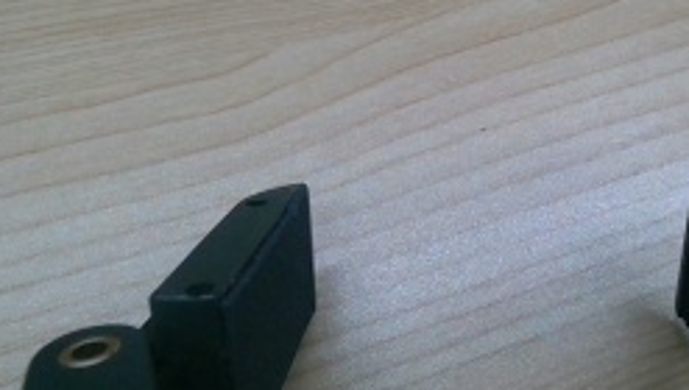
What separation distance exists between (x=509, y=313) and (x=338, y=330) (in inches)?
1.21

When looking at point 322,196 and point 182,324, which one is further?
point 322,196

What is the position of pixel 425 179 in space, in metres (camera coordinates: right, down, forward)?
(0.017, -0.003, 0.122)

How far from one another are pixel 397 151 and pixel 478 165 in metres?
0.017

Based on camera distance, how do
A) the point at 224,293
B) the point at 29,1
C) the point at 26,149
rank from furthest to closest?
the point at 29,1 > the point at 26,149 > the point at 224,293

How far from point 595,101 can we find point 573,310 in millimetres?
49

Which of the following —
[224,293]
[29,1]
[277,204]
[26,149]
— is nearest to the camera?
[224,293]

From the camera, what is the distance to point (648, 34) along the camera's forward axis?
0.135 metres

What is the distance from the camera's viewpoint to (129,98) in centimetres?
13.9

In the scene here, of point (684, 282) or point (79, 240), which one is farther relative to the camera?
point (79, 240)

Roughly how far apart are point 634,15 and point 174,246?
4.59 inches

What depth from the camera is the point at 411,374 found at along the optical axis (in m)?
0.104

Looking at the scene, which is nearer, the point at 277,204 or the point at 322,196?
the point at 277,204

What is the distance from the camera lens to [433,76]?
13.5 centimetres

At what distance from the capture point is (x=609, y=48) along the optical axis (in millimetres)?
134

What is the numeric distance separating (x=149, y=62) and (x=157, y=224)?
0.136 ft

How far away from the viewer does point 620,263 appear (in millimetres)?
109

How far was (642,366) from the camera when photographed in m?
0.099

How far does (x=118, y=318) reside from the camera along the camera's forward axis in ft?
0.380

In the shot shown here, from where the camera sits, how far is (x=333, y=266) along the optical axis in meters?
0.115

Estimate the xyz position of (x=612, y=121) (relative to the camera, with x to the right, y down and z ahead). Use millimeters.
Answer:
(58, -16, 124)

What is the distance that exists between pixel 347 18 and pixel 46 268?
0.270 feet

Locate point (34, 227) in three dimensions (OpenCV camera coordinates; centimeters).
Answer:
(-5.8, 0.6, 12.6)
